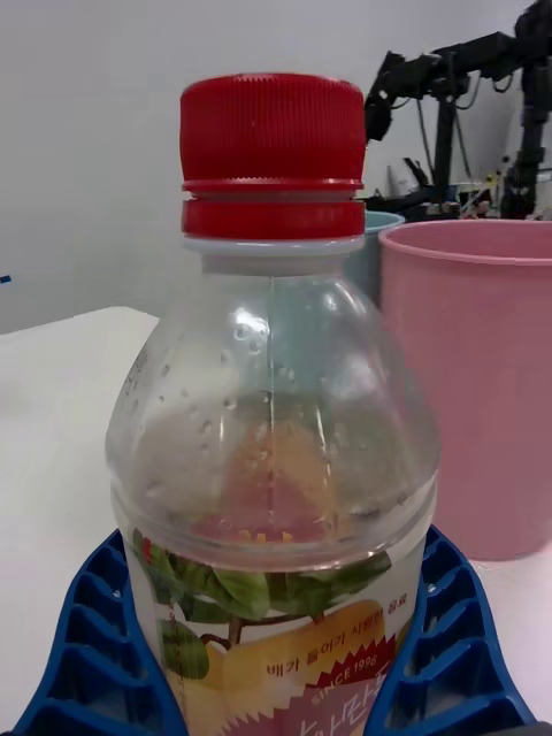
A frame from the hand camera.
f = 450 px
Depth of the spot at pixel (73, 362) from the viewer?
Its depth is about 70.2 centimetres.
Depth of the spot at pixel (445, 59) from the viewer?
Its depth is about 75.8 centimetres.
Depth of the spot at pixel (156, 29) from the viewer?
Its depth is about 135.2 centimetres.
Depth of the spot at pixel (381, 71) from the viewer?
Its depth is about 89.5 centimetres.
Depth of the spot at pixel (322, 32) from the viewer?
Its depth is about 181.6 centimetres.
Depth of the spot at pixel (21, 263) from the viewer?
Its depth is about 127.2 centimetres.
